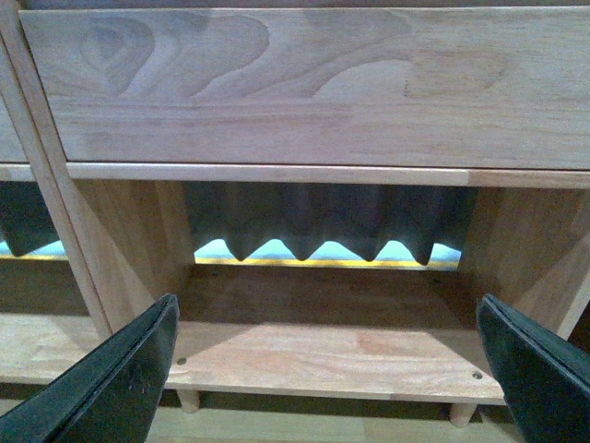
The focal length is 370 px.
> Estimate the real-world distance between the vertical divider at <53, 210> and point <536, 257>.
~0.590 m
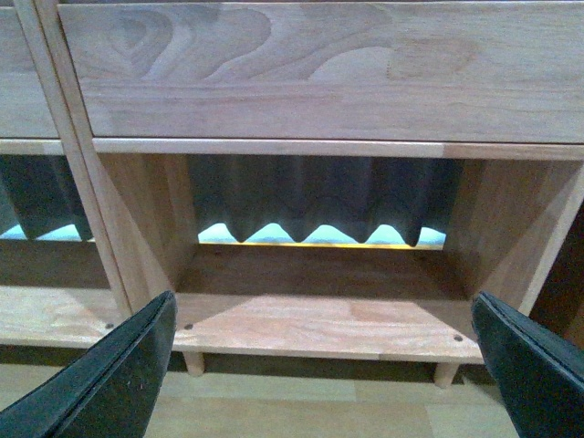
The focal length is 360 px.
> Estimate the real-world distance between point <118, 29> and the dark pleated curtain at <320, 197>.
~0.546 m
